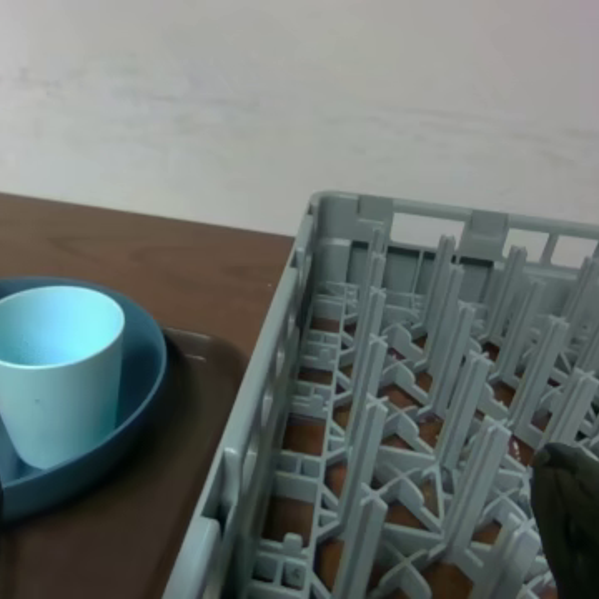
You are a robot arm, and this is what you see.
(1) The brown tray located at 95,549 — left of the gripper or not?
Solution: yes
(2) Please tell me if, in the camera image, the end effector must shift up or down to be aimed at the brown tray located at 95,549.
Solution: down
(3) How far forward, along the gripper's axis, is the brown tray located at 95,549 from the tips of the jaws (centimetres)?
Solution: 11.9cm
